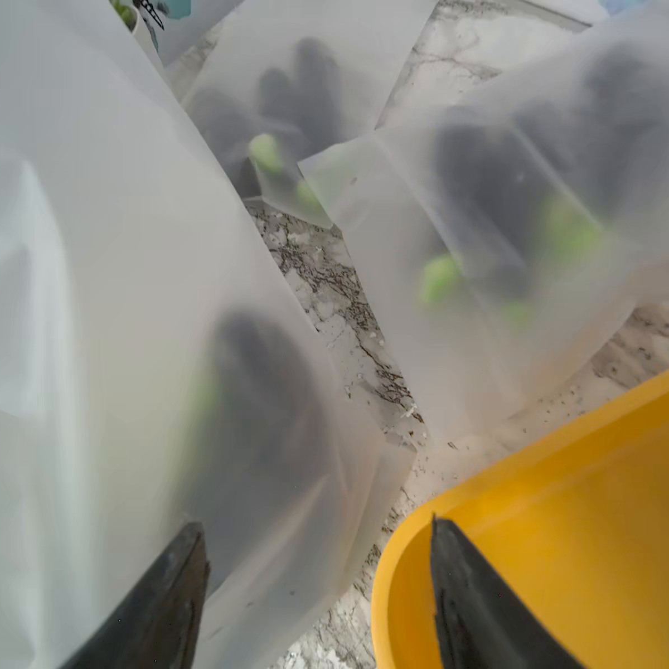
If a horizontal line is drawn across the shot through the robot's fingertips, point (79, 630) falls below it.
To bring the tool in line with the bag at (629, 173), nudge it right.
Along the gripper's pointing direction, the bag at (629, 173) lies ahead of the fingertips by 7.3 in.
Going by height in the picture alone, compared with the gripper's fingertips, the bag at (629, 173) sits higher.
